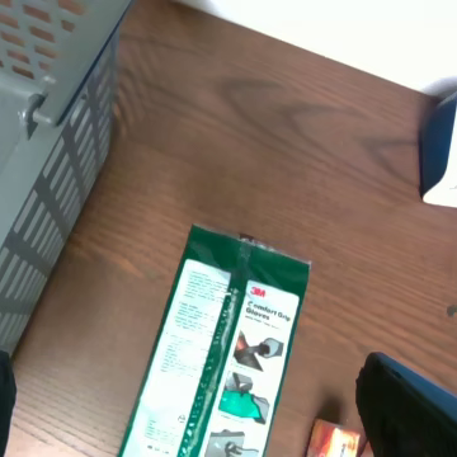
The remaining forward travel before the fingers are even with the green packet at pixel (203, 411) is 21.1 cm.
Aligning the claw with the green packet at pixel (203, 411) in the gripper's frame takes 2.0 cm to the right and 26.5 cm down.
